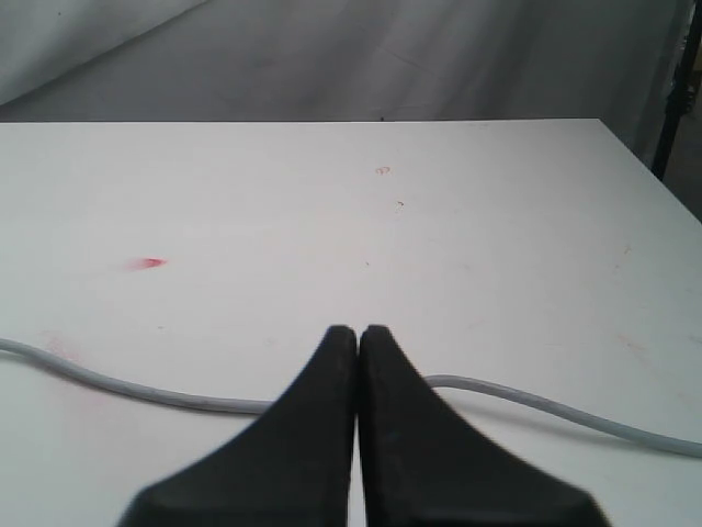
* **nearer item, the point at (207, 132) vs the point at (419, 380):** the point at (419, 380)
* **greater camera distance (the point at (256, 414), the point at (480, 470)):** the point at (256, 414)
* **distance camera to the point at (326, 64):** 89.8 cm
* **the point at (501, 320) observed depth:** 38.1 cm
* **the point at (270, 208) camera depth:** 50.3 cm
